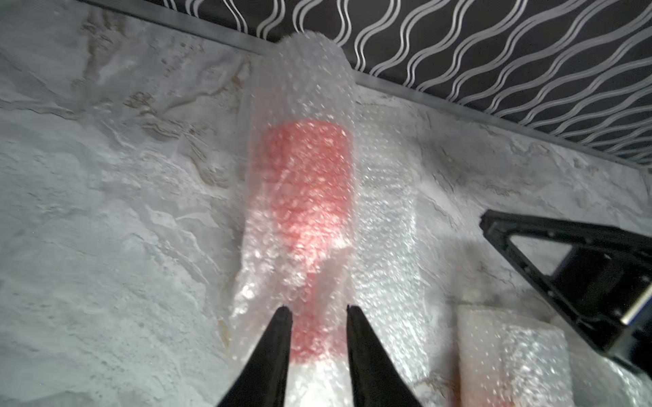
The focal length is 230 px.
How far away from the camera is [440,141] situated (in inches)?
12.74

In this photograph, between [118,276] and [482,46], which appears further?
[482,46]

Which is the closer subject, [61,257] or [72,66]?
[61,257]

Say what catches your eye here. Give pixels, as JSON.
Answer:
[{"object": "red plastic stemmed goblet", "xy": [300, 198]}]

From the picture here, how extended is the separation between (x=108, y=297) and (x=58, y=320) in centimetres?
3.3

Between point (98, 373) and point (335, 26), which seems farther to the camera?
point (335, 26)

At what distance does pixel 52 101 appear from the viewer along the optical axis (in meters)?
0.20

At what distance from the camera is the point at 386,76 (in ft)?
1.04

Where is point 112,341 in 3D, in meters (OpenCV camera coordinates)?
(-0.170, 0.113, 0.185)

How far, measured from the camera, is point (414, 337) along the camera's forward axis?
262 mm

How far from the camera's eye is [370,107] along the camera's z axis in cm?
29.7

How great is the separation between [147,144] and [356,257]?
0.777ft

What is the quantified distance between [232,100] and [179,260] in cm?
16.0

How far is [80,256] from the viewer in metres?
0.19

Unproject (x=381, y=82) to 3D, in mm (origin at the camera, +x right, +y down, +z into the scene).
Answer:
(82, -143, 312)

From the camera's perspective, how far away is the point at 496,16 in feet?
0.82

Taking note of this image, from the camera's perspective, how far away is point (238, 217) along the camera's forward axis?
229 mm

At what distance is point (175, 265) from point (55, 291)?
0.08 metres
